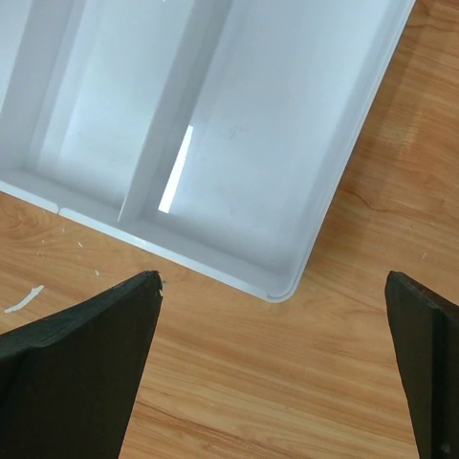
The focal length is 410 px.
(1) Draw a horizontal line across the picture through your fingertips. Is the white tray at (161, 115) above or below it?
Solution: above
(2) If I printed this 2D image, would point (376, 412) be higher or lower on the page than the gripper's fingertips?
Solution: lower
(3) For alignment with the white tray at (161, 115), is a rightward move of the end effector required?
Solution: no
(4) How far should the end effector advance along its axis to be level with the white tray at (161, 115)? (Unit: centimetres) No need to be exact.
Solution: 13 cm
